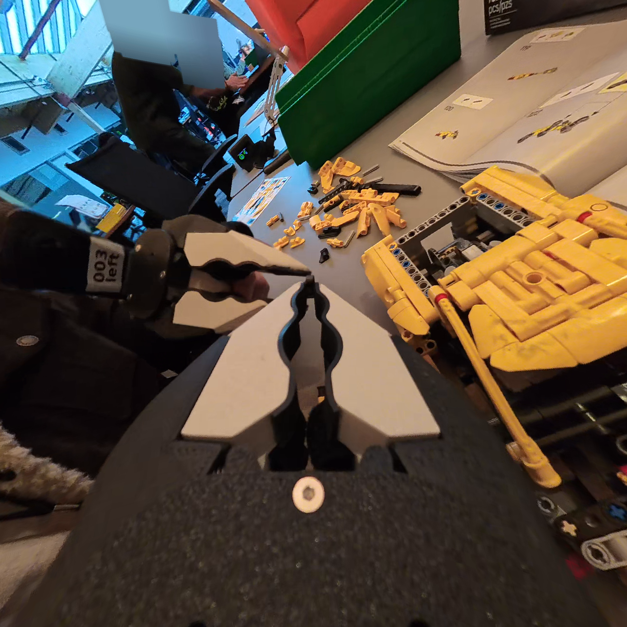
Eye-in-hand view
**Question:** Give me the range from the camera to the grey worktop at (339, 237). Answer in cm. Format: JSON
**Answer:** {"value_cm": 32.6}

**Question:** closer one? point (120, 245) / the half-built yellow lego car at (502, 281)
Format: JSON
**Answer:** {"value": "half-built yellow lego car at (502, 281)"}

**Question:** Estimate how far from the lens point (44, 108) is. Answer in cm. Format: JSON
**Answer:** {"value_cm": 478.5}

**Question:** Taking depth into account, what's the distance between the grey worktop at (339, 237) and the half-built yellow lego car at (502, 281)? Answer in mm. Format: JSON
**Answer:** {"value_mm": 230}

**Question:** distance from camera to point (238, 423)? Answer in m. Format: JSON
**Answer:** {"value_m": 0.066}

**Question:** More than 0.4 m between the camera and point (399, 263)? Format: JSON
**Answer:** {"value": false}

